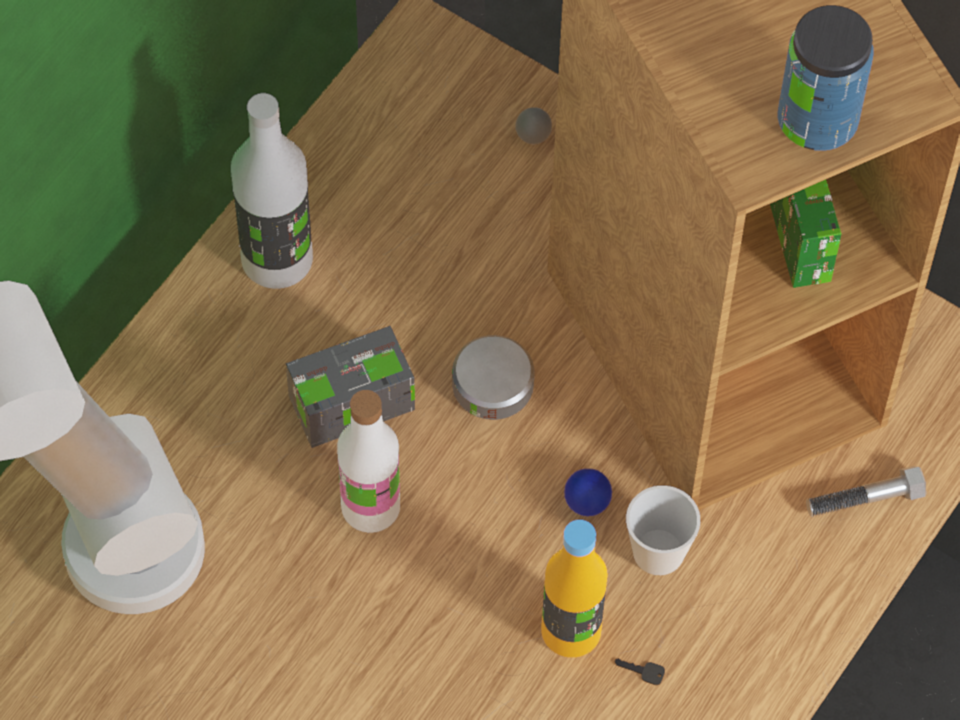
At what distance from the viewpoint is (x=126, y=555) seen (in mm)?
3115

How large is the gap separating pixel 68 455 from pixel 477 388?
0.535 meters

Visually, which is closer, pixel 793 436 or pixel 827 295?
pixel 827 295

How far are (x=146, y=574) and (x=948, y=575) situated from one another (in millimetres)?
1407

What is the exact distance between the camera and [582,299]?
3.325 meters

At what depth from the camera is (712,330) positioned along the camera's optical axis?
294.3 cm

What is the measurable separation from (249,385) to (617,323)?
15.68 inches

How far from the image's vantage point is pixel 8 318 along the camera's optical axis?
2796 mm

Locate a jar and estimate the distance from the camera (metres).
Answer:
(825, 78), 2.665 metres

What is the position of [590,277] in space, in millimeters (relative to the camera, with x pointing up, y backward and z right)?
(84, -3261, 112)

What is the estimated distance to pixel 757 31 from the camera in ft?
9.256

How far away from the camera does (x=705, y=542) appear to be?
326.8cm

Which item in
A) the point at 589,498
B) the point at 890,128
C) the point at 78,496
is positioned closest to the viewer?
the point at 890,128

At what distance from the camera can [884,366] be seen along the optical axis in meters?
3.239

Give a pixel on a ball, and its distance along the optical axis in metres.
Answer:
[588, 492], 3.241 metres

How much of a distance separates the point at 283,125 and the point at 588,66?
0.813 metres

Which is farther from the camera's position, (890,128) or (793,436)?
(793,436)

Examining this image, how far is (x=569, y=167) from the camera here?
3.167 m

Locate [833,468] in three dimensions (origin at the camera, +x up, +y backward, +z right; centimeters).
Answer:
(-11.2, -330.7, 36.3)
